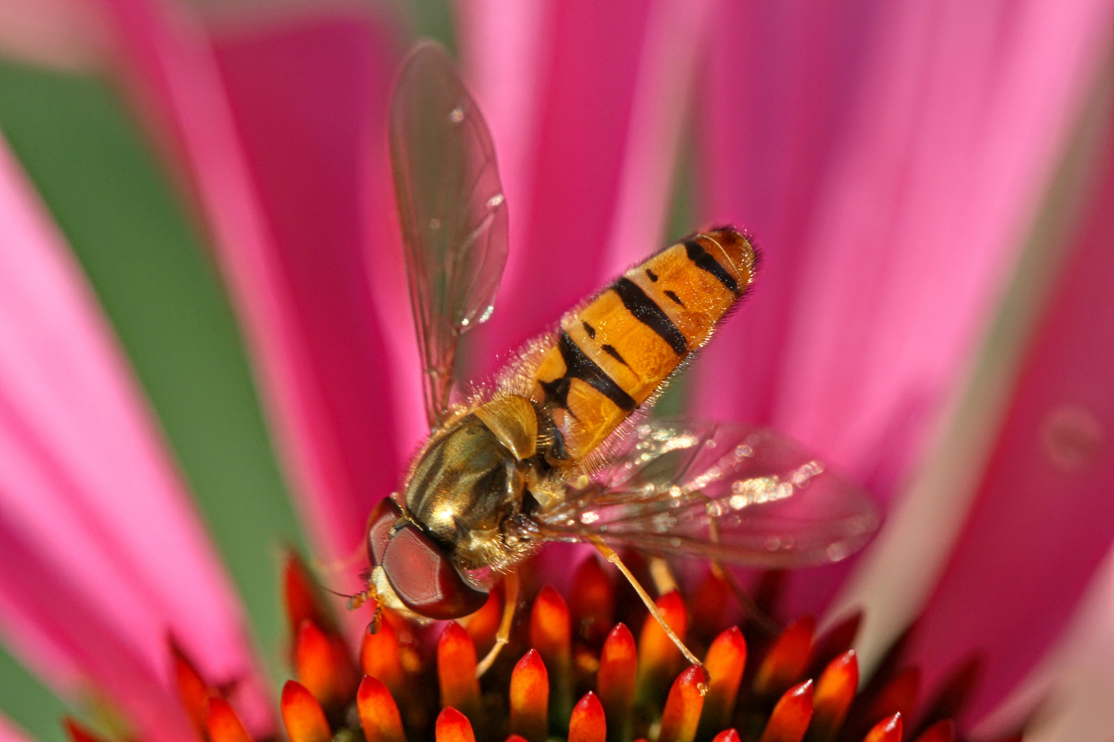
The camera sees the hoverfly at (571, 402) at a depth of 1.7 inches.
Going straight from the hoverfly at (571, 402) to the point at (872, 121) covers 0.5 inches.
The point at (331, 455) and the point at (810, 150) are 0.5 inches apart.
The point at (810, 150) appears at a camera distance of 2.0 inches.
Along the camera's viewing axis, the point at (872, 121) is 2.0 inches out.
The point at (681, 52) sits 2.0 inches from the camera.
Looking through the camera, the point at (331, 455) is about 2.1 inches away.
